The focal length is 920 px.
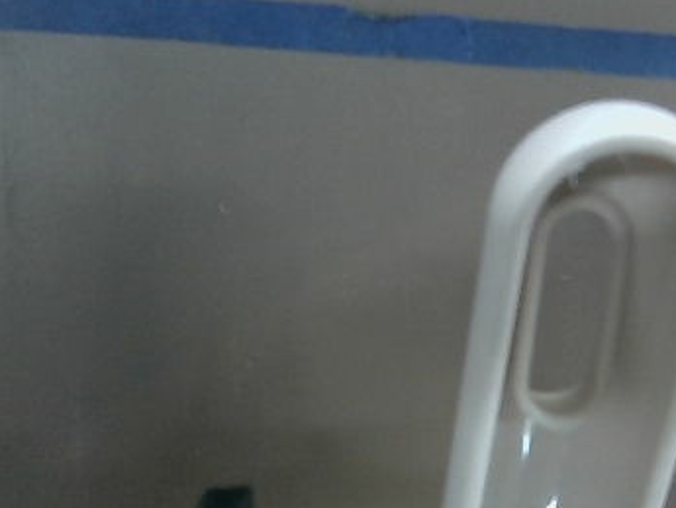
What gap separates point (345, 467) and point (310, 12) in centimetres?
10.3

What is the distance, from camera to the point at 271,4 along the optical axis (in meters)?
0.20

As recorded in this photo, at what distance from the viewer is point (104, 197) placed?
0.21 metres

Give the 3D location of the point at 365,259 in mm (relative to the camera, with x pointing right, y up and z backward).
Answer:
(6, -1, -207)

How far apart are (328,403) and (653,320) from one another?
3.09 inches

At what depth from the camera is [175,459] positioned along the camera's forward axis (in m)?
0.21

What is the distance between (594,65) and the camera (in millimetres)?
200

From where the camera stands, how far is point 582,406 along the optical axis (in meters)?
0.21

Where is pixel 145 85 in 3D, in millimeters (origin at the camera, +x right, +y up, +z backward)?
(-41, 36, -203)

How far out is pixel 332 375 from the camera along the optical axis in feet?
0.69

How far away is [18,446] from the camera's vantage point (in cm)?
21.5

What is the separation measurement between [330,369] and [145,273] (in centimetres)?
4.6

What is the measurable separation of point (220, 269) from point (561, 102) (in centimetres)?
8.5

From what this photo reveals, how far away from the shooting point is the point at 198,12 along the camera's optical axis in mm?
201

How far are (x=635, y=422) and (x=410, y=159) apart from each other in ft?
0.27

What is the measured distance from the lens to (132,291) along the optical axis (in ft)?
0.69

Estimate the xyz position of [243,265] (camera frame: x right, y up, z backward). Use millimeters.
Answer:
(-21, -3, -208)

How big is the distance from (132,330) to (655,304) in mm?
120
